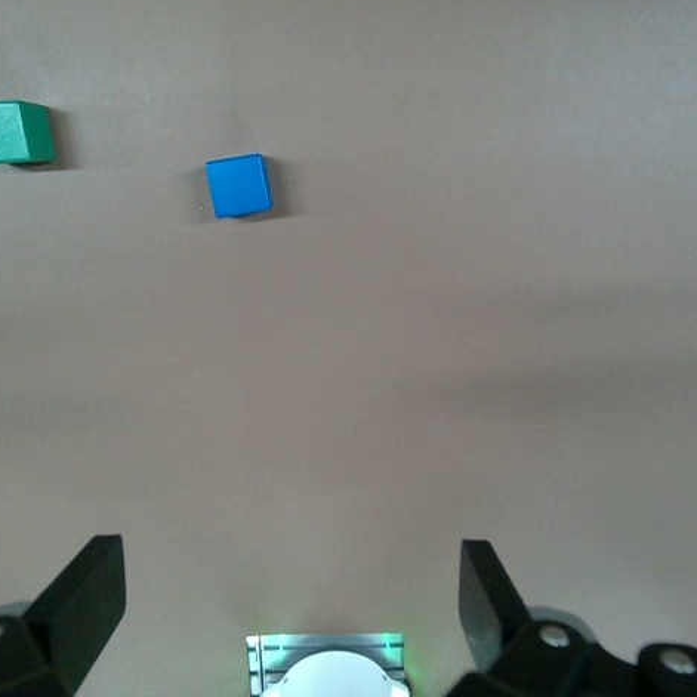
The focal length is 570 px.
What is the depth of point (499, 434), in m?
0.63
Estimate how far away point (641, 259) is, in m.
0.58
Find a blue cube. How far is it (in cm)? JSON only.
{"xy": [238, 182], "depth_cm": 50.6}
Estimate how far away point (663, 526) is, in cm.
67.0
